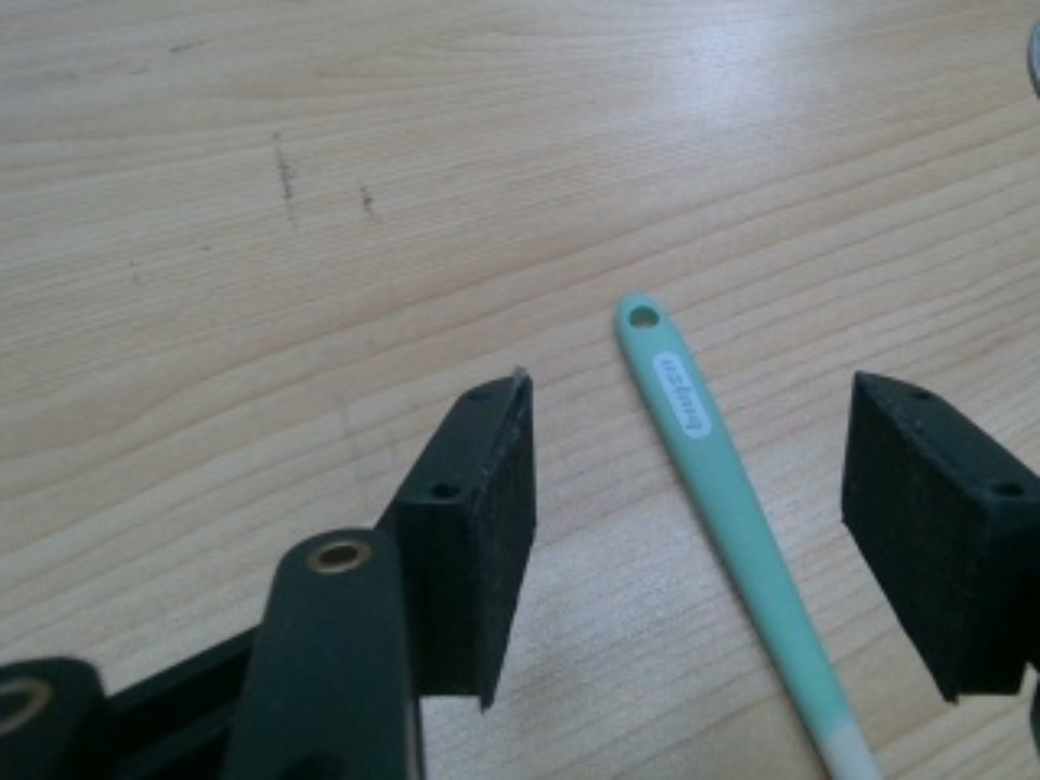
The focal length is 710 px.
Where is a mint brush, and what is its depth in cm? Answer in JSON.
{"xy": [726, 489], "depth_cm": 15.5}
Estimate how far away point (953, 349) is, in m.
0.185
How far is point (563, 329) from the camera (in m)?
0.182
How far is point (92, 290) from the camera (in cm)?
18.1
